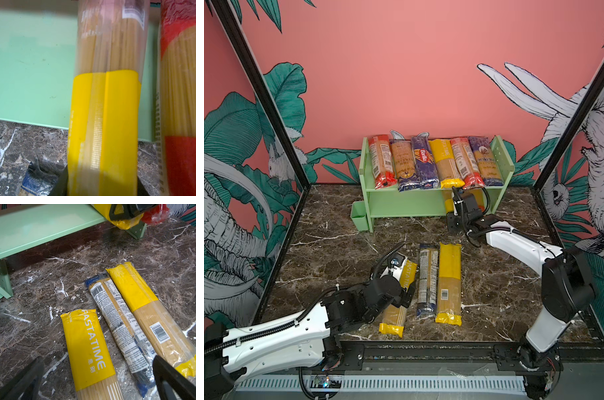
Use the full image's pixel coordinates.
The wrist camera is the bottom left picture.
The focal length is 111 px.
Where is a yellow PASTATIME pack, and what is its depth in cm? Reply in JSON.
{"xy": [88, 348], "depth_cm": 22.6}
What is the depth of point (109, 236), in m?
0.468
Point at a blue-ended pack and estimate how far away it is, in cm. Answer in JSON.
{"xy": [118, 313], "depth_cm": 25.8}
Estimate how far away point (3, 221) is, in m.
0.283
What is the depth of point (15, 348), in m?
0.255
